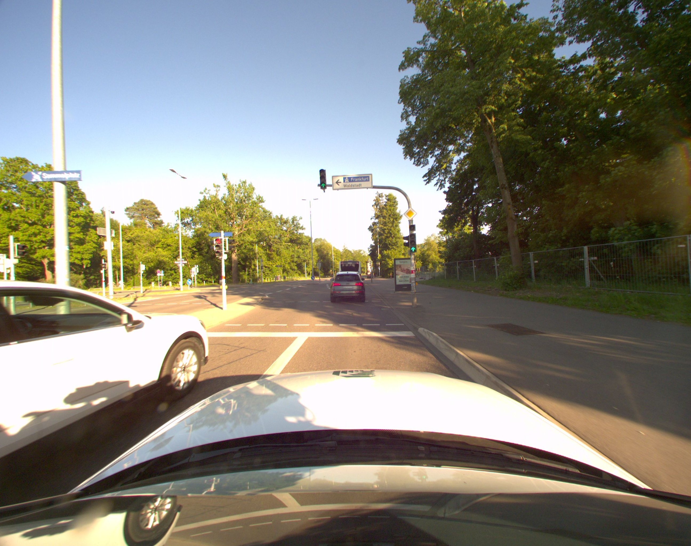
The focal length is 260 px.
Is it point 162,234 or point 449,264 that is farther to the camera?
point 162,234

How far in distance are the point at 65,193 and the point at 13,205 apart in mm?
57064

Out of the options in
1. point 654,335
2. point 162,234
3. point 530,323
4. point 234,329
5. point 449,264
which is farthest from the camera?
point 162,234

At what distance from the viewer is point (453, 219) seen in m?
25.8

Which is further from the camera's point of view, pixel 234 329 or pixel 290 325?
pixel 290 325

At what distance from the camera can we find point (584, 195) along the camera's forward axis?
12.0 m

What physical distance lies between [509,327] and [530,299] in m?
5.33

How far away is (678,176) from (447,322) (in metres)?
10.0

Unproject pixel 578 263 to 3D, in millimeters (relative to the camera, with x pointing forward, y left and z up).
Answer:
(13020, -11490, 413)

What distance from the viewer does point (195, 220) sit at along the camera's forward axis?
54.0 metres

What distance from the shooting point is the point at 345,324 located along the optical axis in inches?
309

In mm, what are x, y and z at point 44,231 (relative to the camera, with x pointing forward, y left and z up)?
(39322, 46437, 5959)

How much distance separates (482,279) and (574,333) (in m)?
16.7

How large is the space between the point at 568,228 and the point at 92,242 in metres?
68.7

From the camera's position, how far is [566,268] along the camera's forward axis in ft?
44.7

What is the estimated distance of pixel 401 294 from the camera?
17032 mm

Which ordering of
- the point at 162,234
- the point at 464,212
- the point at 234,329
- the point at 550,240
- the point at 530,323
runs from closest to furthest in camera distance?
the point at 530,323
the point at 234,329
the point at 550,240
the point at 464,212
the point at 162,234

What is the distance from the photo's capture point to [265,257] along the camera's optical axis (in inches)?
2753

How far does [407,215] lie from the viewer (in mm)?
11243

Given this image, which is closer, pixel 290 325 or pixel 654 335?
pixel 654 335

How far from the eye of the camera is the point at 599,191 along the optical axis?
38.6 feet

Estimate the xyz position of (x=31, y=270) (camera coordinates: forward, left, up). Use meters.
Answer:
(44.20, 54.50, 0.17)

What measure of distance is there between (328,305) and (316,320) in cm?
400
